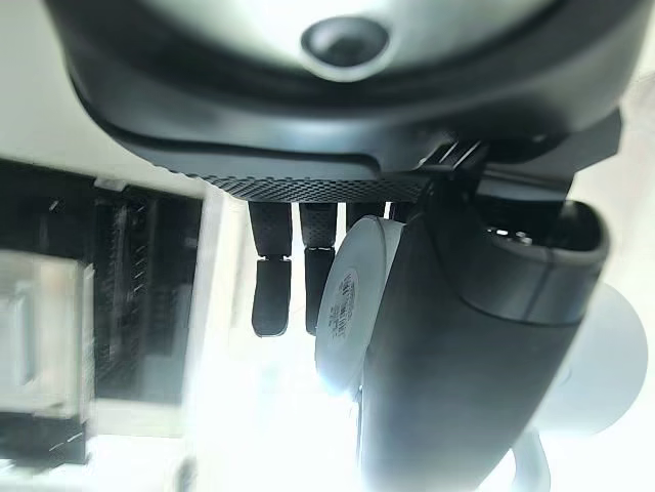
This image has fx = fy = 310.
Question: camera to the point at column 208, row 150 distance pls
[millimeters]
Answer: 61mm.

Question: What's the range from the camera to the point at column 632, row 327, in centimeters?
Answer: 11cm.

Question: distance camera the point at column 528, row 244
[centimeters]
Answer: 5cm.

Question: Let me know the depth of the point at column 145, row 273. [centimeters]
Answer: 75cm.

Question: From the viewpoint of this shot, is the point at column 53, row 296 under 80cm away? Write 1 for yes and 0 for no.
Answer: 1

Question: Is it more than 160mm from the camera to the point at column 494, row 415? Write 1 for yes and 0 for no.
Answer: 0

